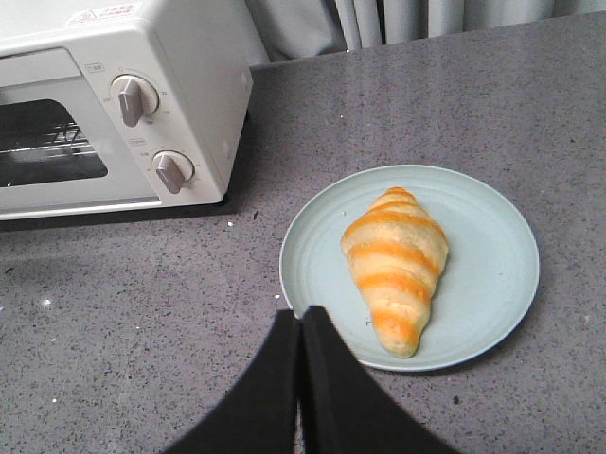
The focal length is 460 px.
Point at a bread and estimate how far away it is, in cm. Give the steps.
Pixel: (395, 269)
Endpoints: (359, 290), (448, 252)
Apparent span = √((448 − 359)² + (290 − 252)²) = 97 px
Actual span ≈ 7.6 cm
Depth = focal length × actual span / apparent span = 460 × 7.6 / 97 = 36.0 cm
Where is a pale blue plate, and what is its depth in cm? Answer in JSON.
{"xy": [492, 285], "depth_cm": 36.1}
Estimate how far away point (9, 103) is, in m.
0.39
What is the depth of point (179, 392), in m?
0.35
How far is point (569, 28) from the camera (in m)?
0.58
